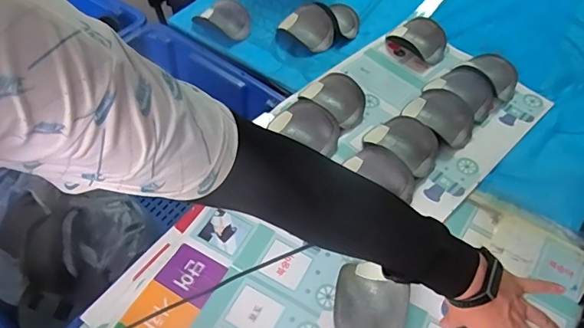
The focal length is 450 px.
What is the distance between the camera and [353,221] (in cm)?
45.4

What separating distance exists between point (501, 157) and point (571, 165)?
0.451ft

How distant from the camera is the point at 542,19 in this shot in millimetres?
1193

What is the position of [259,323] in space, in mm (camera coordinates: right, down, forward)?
(-47, 229, 643)

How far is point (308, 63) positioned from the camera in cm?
101.6

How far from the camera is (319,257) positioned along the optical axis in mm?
703

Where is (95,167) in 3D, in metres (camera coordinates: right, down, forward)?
(-0.135, 0.002, 0.305)

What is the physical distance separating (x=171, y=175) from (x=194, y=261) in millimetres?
399

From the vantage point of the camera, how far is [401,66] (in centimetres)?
101.8

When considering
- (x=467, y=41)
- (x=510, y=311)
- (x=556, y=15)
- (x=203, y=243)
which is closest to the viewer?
(x=510, y=311)

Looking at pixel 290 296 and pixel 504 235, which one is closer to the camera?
pixel 290 296

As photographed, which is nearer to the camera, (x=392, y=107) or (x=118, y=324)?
(x=118, y=324)

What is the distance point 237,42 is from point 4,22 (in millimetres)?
853

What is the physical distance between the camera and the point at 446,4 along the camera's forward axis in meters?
1.243

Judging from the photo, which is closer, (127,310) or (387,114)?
(127,310)

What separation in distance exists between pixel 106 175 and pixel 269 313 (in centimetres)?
40.6

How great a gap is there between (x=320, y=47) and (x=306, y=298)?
60.2 centimetres

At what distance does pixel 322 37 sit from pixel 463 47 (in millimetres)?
345

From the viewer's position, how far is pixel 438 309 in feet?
2.137

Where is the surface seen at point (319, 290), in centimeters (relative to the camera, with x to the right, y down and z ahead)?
(4.1, 19.1, 67.6)

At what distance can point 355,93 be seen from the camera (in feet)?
2.974

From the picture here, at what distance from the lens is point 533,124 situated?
929 mm

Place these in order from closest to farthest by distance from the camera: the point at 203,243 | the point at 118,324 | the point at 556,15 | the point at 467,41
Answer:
the point at 118,324, the point at 203,243, the point at 467,41, the point at 556,15
